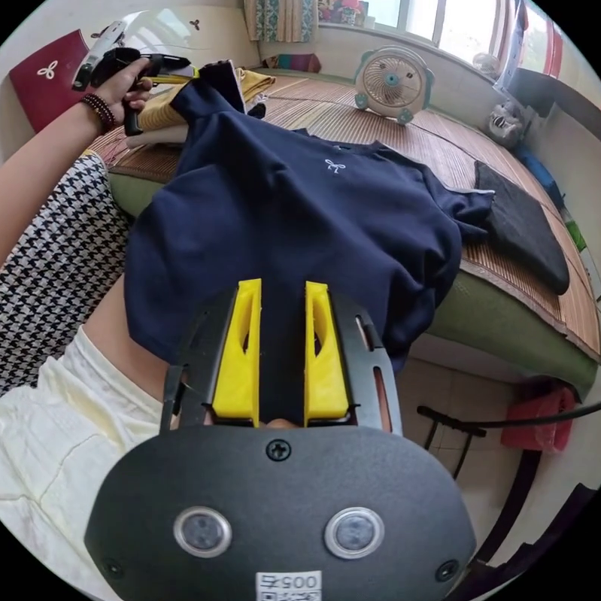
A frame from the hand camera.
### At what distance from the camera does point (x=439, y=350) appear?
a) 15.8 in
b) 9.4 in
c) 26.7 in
c

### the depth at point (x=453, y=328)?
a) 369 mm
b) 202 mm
a

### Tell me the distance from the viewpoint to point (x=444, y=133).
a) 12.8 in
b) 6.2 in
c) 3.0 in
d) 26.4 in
d

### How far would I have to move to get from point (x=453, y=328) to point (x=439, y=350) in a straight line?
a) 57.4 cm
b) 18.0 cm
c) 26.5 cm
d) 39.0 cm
d

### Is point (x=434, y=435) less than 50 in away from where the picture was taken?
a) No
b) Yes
b

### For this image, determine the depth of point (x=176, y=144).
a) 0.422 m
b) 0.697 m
a

